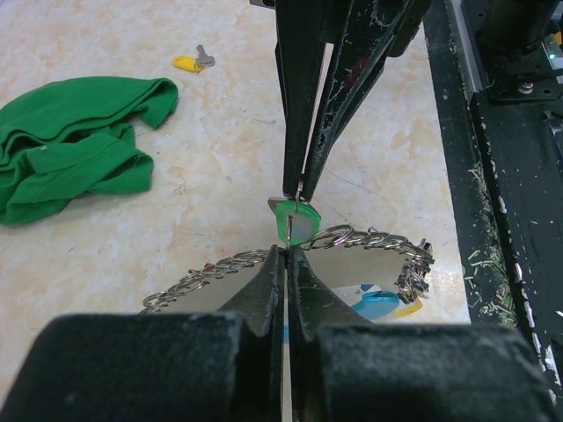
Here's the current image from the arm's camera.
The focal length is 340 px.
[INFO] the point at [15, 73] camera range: 19.4 in
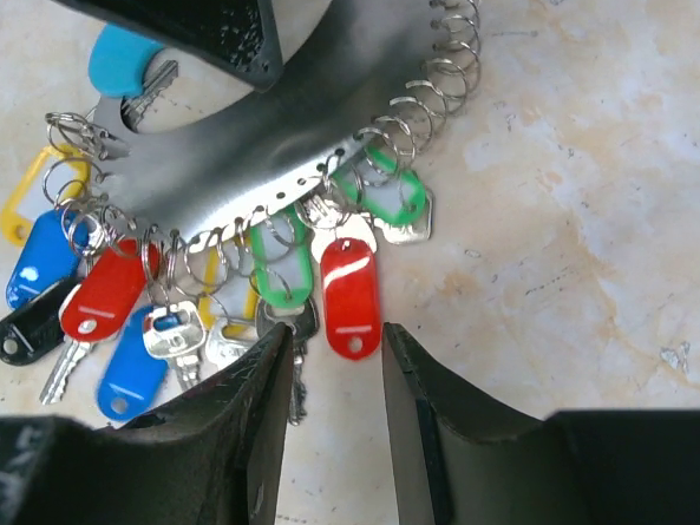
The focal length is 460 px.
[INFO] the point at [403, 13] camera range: 7.8 in
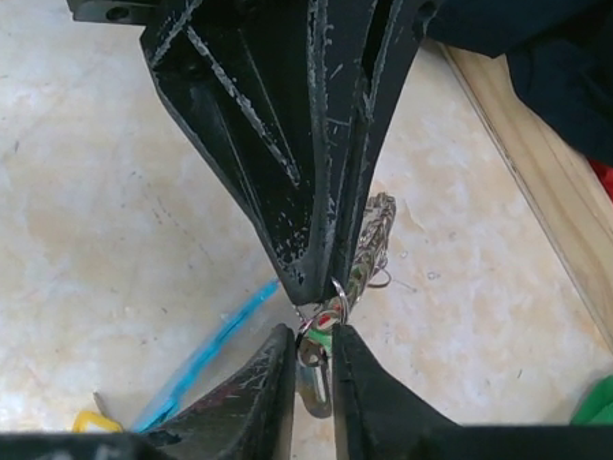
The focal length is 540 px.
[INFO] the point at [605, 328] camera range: 15.7 in
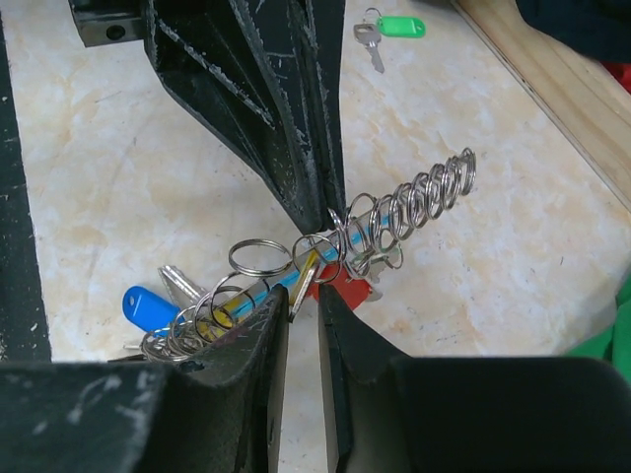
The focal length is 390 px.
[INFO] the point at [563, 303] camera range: 11.6 in
